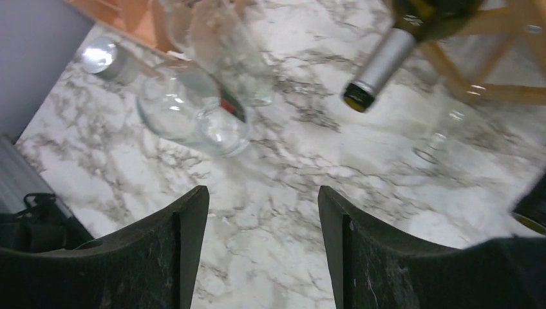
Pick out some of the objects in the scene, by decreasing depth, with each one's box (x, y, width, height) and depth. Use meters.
1. wooden wine rack: [66, 0, 181, 53], 0.497 m
2. clear drinking glass: [413, 82, 64, 82], 0.350 m
3. clear wine glass: [413, 35, 87, 129], 0.350 m
4. clear glass bottle: [81, 37, 169, 119], 0.289 m
5. green wine bottle: [343, 0, 140, 112], 0.223 m
6. wooden wine rack: [420, 0, 126, 106], 0.202 m

